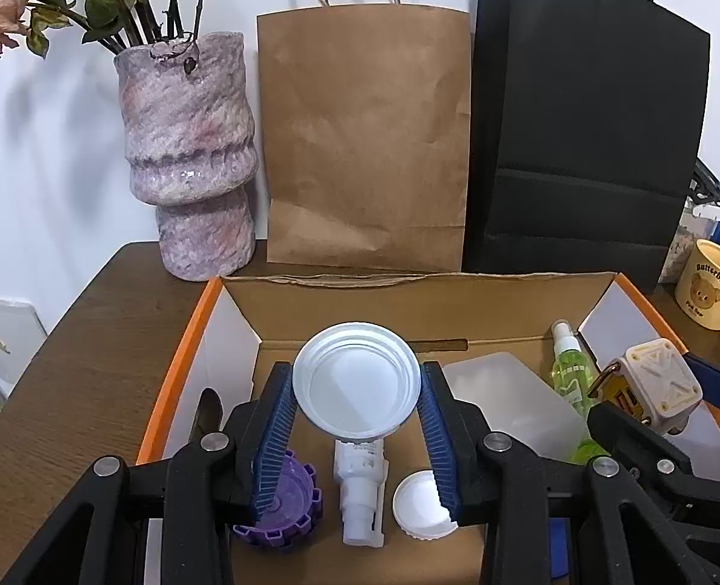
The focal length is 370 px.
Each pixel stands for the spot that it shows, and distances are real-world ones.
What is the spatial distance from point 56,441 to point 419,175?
0.387 meters

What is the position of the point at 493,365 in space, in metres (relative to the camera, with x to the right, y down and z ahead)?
(0.084, 0.047, 0.222)

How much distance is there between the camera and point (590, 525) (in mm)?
52

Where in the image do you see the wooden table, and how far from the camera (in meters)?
(73,363), 0.257 meters

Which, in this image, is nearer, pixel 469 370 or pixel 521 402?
pixel 521 402

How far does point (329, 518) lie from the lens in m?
0.181

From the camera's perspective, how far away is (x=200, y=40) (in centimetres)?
22.3

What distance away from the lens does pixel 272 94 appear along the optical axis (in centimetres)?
31.6

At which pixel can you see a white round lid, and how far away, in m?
(356, 378), 0.113 m

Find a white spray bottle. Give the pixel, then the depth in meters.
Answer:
(361, 487), 0.178 meters

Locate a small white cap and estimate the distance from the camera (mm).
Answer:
[422, 504], 175 mm

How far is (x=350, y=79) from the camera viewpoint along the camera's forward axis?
0.970 ft

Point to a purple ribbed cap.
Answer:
(280, 517)

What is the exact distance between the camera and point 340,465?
18.8cm

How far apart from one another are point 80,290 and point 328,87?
1.738 feet

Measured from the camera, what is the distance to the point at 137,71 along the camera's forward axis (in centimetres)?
22.1

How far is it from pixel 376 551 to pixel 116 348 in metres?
0.267

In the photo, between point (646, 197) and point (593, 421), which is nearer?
point (593, 421)

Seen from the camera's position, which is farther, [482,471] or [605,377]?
[605,377]

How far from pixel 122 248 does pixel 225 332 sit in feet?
0.982

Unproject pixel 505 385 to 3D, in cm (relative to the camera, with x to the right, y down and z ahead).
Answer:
(8.5, 5.5, 20.2)

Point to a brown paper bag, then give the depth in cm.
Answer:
[363,133], 31.8 cm

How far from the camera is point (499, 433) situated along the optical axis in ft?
0.257
